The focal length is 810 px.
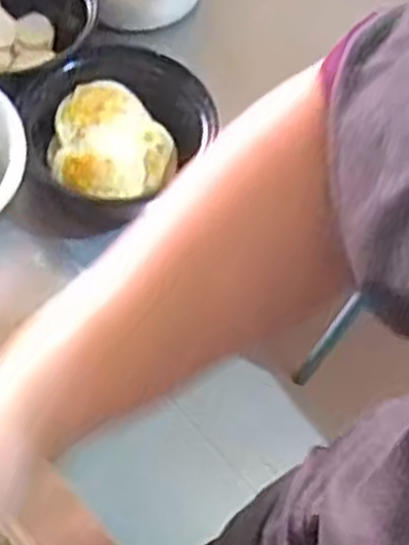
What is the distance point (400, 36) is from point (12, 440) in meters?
0.21

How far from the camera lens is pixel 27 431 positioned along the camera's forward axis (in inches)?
13.03

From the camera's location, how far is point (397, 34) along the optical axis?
12.94 inches

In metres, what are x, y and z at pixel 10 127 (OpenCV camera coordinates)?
(-0.160, -0.117, 0.679)

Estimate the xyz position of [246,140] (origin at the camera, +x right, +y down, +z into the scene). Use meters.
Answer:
(0.016, -0.052, 0.349)

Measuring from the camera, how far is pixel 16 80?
2.306 feet

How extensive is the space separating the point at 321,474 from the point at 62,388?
0.21 metres

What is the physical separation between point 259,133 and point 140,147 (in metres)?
0.37

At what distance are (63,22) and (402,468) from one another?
573 millimetres

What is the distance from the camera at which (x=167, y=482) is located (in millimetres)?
1280

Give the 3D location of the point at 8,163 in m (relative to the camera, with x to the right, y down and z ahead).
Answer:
(-0.163, -0.089, 0.681)

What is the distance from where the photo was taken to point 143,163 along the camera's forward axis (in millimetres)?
696

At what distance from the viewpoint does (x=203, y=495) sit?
4.237 feet

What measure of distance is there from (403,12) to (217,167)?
8.7 centimetres

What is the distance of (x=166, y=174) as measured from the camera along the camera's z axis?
70.8cm

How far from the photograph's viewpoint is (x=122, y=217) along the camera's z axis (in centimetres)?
69.0

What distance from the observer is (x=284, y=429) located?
1.30m
